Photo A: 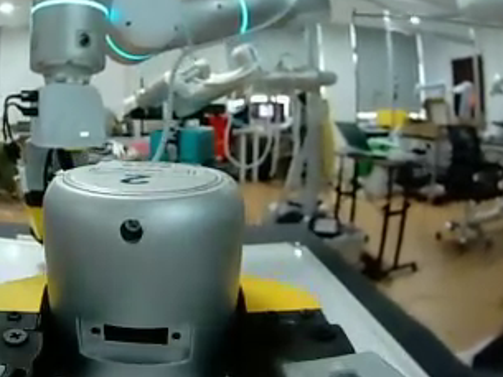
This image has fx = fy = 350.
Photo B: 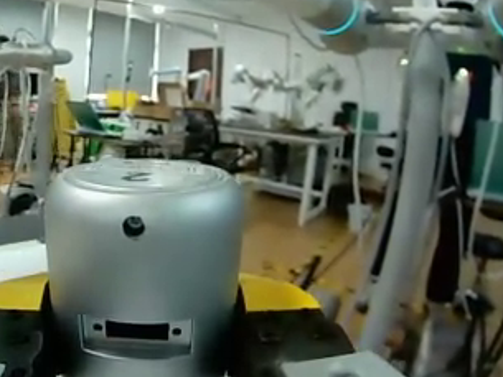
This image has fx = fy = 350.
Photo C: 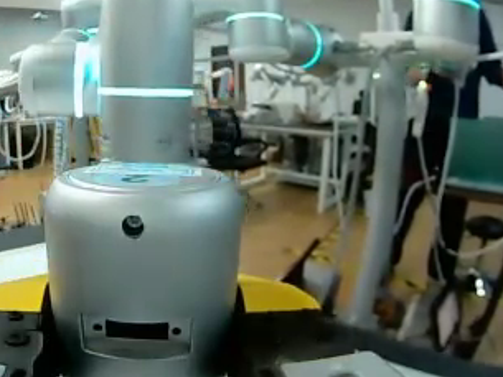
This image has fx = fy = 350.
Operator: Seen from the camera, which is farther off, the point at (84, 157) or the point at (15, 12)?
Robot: The point at (15, 12) is further away.
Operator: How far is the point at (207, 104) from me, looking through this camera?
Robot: The camera is 433.3 centimetres from the point at (207, 104).
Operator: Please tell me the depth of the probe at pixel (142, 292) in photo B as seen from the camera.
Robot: Roughly 7.1 centimetres from the viewpoint.
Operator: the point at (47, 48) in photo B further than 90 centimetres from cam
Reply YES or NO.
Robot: YES
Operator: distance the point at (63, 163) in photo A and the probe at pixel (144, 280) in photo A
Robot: They're about 36.8 centimetres apart.
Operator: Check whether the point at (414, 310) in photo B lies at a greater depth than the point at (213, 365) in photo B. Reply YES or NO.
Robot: YES
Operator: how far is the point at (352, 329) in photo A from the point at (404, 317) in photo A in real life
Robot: Around 7.7 centimetres, point to point.
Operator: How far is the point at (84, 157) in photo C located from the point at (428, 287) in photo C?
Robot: About 240.6 centimetres, straight-line.
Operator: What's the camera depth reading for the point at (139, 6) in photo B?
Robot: The depth is 416.5 centimetres.
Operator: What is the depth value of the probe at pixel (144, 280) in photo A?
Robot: I'd say 7.0 centimetres.
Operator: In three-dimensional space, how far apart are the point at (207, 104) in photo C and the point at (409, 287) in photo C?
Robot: About 332.7 centimetres apart.
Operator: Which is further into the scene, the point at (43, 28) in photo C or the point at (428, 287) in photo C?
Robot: The point at (43, 28) in photo C, by depth.
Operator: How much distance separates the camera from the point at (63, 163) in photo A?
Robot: Depth: 37.4 centimetres.
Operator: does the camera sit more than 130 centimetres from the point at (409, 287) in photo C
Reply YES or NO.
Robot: YES
